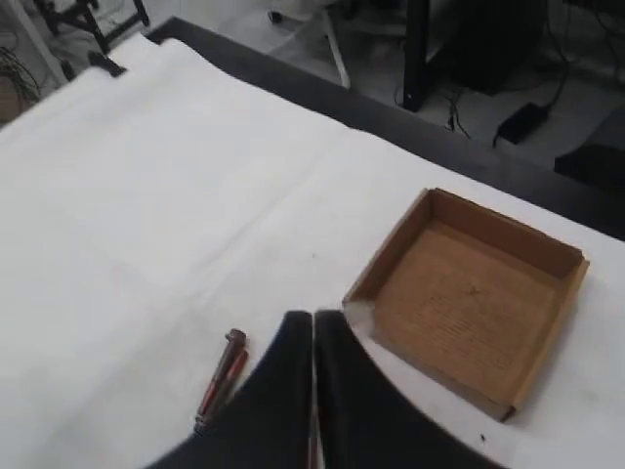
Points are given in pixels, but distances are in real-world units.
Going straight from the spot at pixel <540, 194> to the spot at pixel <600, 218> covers 0.060 m.
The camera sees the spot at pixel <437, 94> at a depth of 1.694 m.
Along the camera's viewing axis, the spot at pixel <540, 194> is 0.517 m out.
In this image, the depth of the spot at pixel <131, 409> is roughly 0.421 m.
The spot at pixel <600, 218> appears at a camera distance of 0.492 m.
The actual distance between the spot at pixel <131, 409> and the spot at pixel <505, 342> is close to 0.331 m.
